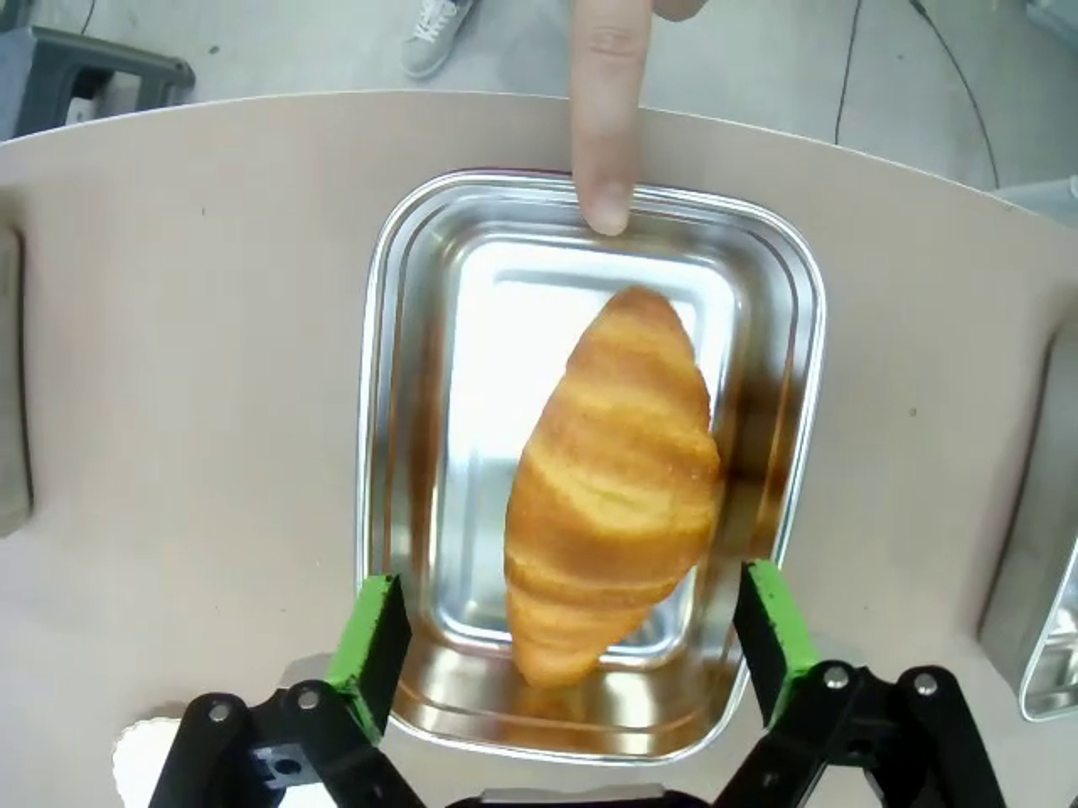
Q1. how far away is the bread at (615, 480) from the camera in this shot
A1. 0.176 metres

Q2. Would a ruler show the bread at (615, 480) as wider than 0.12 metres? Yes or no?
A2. no

